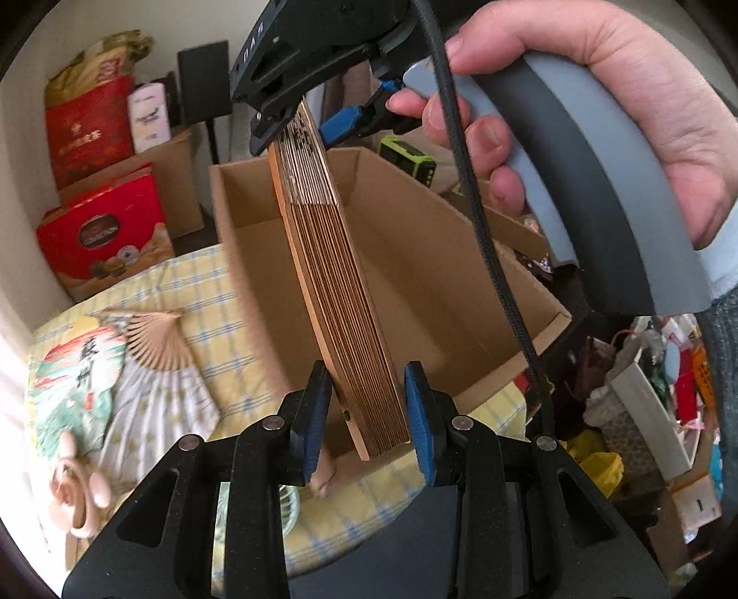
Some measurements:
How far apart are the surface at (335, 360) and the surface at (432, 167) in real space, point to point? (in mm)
577mm
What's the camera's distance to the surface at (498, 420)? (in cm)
25.3cm
